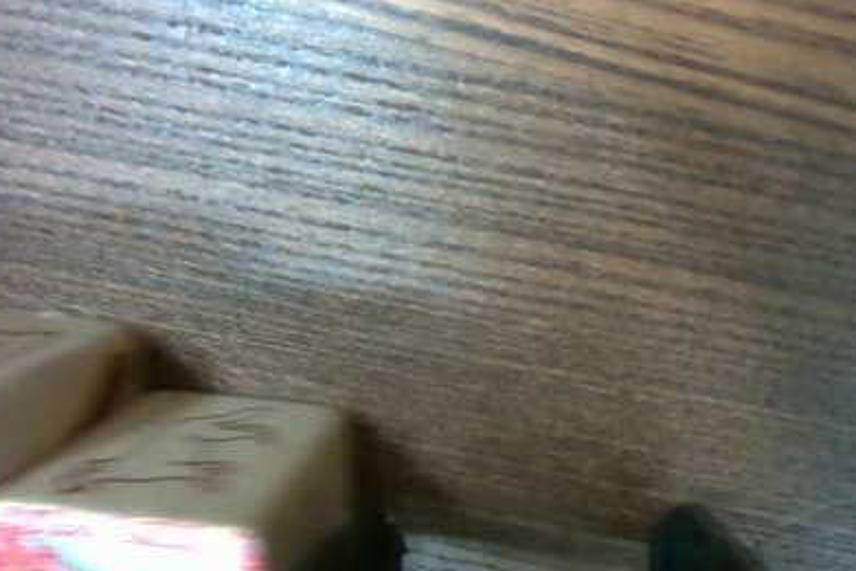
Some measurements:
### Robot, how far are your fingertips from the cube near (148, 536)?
around 46 mm

